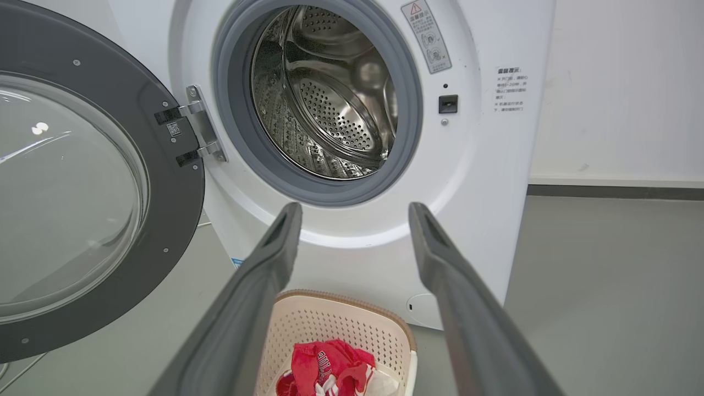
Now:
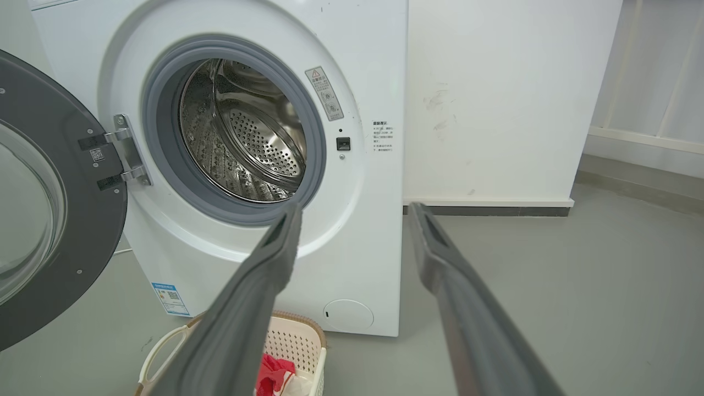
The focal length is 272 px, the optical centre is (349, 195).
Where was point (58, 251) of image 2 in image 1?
[142, 229]
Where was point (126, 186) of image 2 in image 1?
[203, 163]
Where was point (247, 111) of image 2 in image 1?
[318, 80]
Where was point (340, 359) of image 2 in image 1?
[427, 357]
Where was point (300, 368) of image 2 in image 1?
[380, 362]
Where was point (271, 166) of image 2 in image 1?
[343, 140]
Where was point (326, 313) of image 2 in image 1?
[410, 306]
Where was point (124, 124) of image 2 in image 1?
[197, 96]
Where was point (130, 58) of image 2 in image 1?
[198, 18]
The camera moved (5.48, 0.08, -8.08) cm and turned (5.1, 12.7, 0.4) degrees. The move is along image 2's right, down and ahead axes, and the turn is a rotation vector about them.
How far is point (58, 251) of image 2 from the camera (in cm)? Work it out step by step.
In image 1: (142, 229)
Lens distortion: too large to triangulate
Estimated depth ≈ 42.8 cm
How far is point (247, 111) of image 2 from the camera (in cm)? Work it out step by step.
In image 1: (318, 80)
Lens distortion: small
Without the rotation = (318, 80) rotated by (-5.1, -12.7, -0.4) degrees = (256, 103)
Parallax in x = 256 - 247 = 9 px, too small to triangulate
Estimated depth ≈ 83.9 cm
